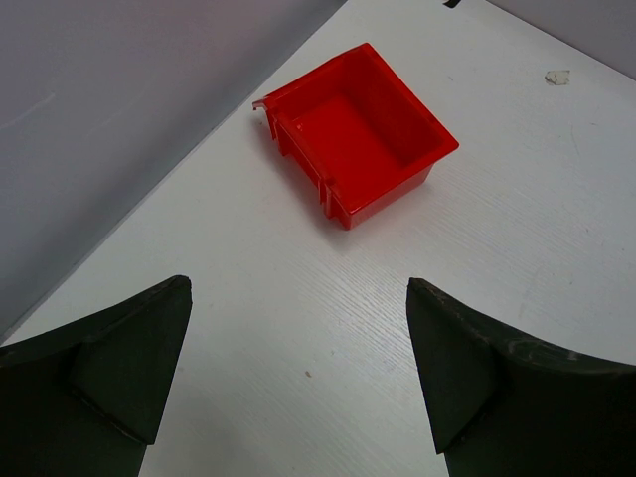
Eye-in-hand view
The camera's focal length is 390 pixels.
Query: how far from the red bin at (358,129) are the gripper tips right now
[metres] Digits only.
Result: 0.326
